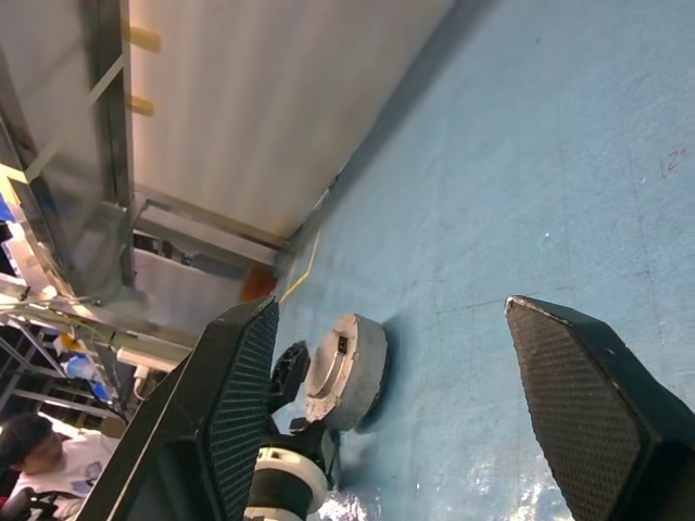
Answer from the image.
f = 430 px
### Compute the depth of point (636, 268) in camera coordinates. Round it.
Roughly 17 cm from the viewpoint.

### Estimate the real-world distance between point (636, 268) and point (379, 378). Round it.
Somewhere around 20 cm.

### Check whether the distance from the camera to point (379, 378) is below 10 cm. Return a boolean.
false

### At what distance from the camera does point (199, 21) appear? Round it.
Around 63 cm.

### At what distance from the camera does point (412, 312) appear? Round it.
33 cm.

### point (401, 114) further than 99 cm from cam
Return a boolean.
false

